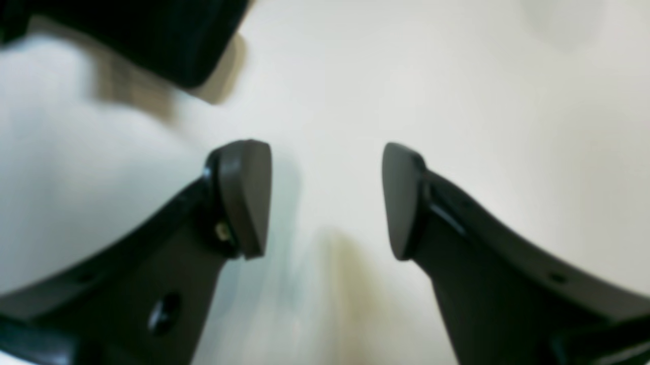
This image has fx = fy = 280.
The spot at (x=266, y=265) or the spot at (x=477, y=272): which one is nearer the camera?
The spot at (x=477, y=272) is in front.
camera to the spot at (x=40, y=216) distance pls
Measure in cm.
Somewhere near 14.9 centimeters.
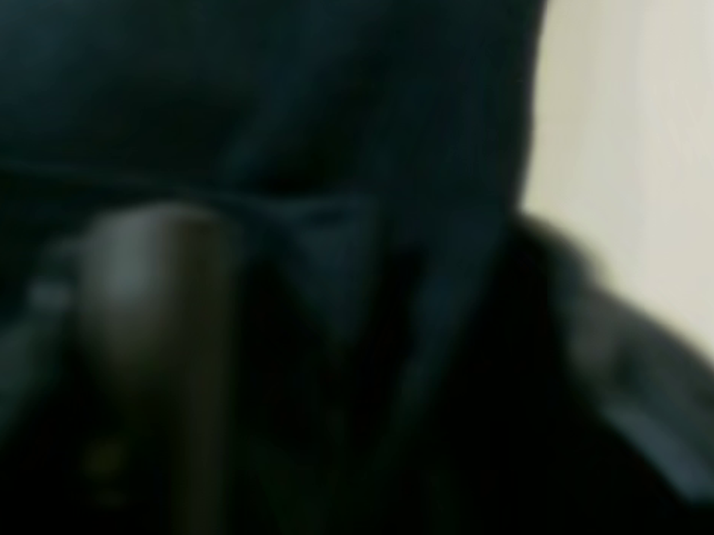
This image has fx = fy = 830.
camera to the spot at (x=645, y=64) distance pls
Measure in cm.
Somewhere near 11.7 centimeters.
